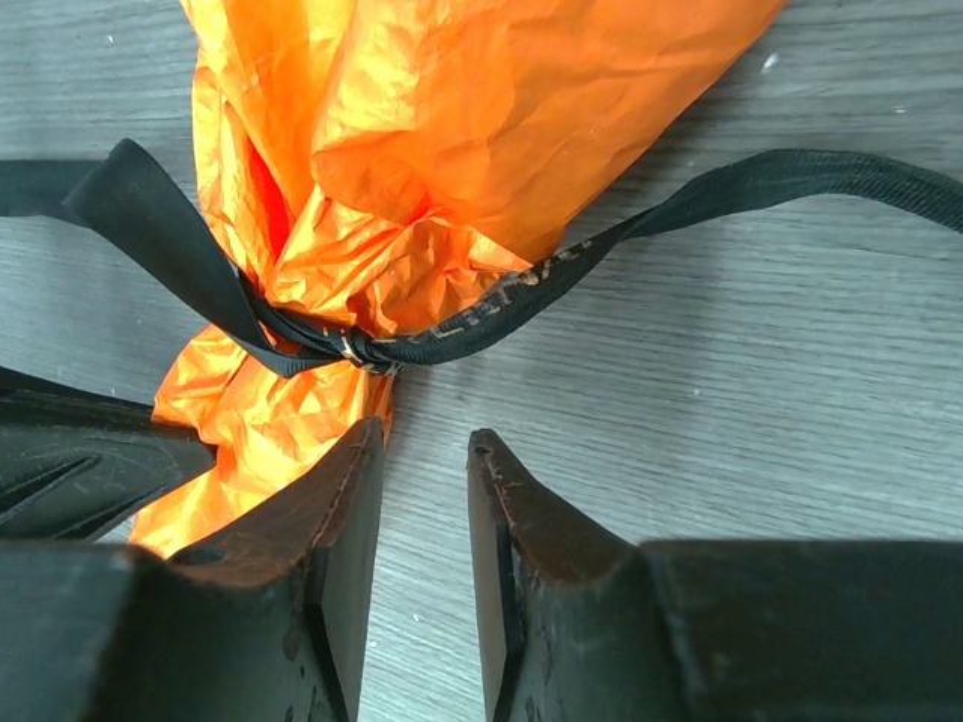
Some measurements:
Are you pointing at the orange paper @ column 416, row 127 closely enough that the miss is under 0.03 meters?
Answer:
no
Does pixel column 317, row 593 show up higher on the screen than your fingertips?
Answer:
No.
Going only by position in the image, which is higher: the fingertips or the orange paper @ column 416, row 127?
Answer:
The orange paper @ column 416, row 127 is higher in the image.
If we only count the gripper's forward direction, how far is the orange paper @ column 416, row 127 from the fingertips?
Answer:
Roughly 0.014 meters ahead of the tips.
